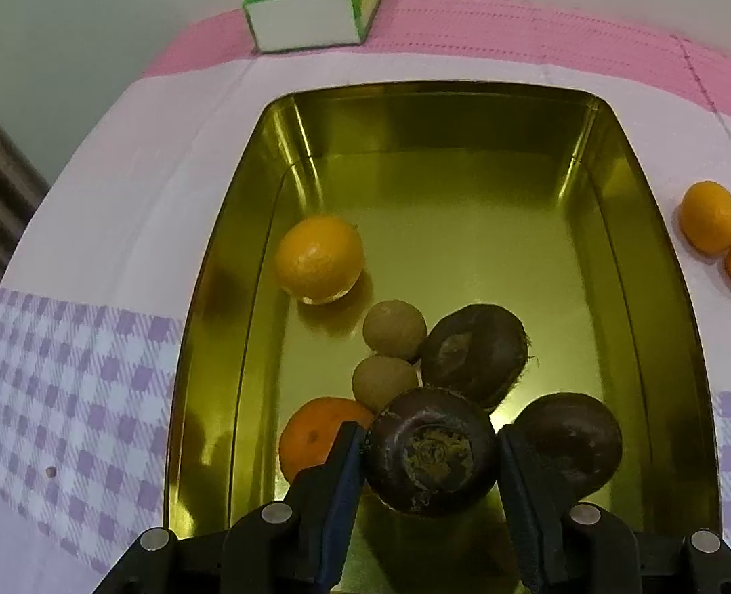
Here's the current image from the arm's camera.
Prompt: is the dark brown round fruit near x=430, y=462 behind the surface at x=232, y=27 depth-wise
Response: No

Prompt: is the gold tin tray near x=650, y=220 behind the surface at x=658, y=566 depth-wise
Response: Yes

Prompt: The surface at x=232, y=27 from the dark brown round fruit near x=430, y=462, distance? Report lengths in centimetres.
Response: Approximately 46 centimetres

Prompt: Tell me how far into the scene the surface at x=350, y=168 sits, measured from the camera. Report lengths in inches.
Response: Approximately 9 inches

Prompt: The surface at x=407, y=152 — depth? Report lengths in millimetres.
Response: Approximately 220 millimetres

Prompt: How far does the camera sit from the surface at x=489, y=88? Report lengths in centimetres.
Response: Approximately 18 centimetres

